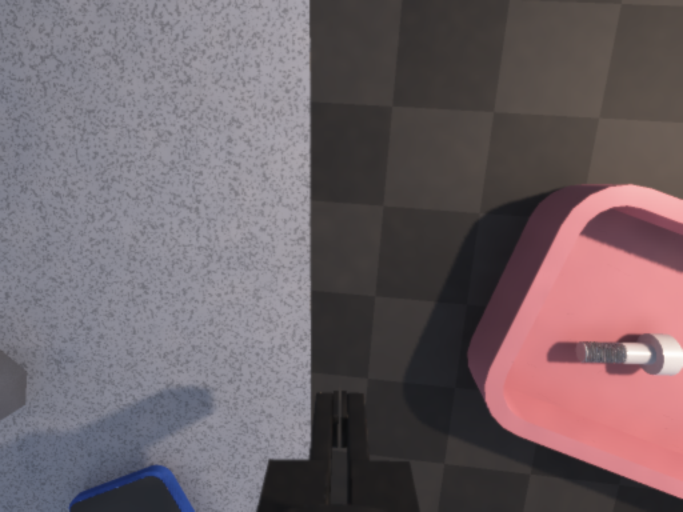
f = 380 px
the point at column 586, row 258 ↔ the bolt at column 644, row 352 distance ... 5 cm.
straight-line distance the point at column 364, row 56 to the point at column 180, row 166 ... 10 cm.
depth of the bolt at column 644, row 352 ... 18 cm.
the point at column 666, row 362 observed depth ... 17 cm.
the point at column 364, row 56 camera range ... 18 cm.
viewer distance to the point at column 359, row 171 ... 19 cm.
